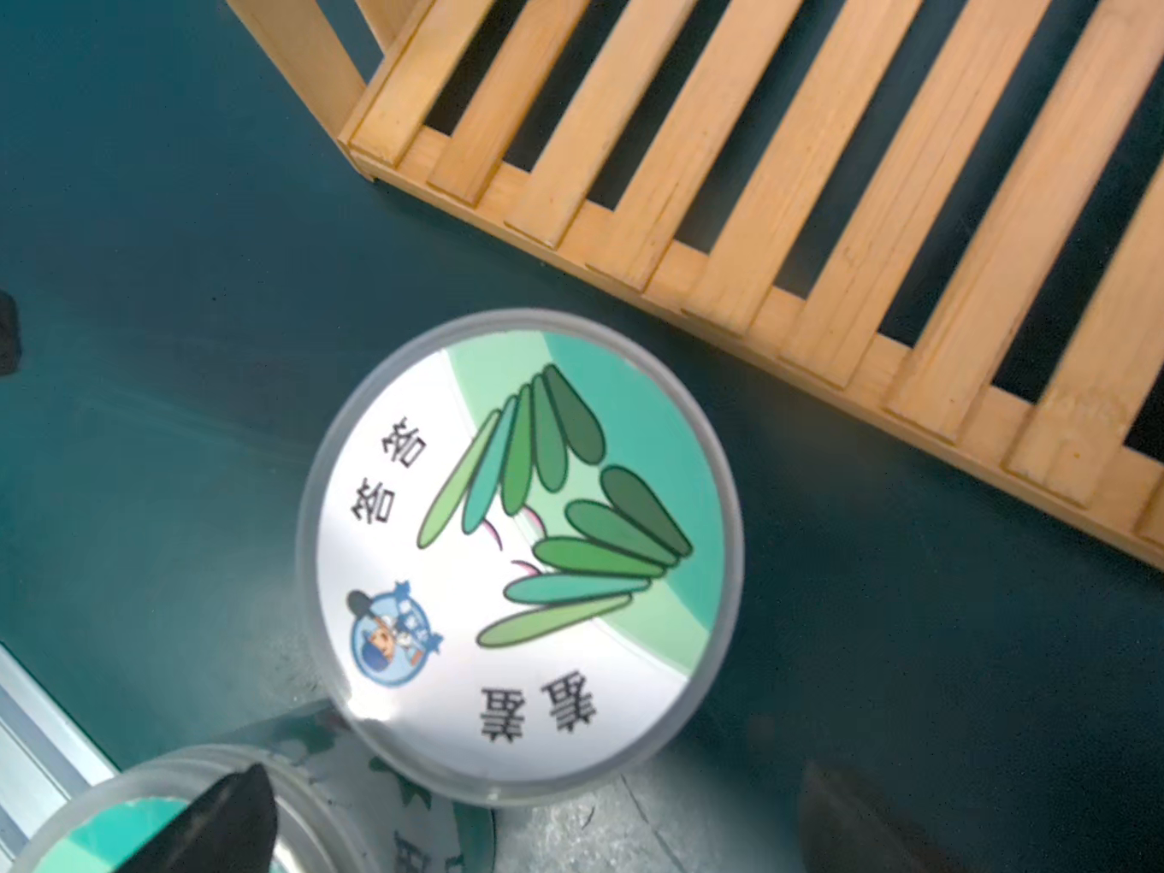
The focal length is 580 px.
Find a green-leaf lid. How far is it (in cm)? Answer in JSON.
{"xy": [522, 552], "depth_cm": 10.6}
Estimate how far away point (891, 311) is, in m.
0.17
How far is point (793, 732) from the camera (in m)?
0.17
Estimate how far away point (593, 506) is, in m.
0.10
